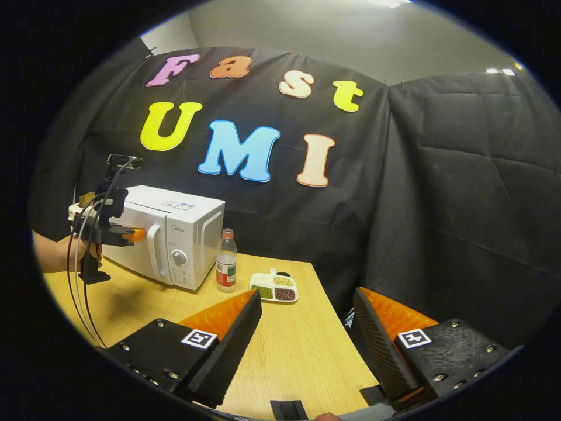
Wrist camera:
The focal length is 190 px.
distance from the surface at [398, 103] to the surface at [180, 186], in inches? No need to be exact. Reply in plain English.
Answer:
Estimated: 47in.
From where this photo was taken, how far away is the surface at [225, 124], in inches? No need to be exact. Reply in plain English.
Answer:
It's about 31in away.
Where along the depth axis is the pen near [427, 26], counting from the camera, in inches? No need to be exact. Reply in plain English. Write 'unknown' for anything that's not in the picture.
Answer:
unknown
For this image, is the white microwave near [179, 225] less than 7in away from the camera? True or false? Write 'unknown' for anything that's not in the picture.
Answer:
False
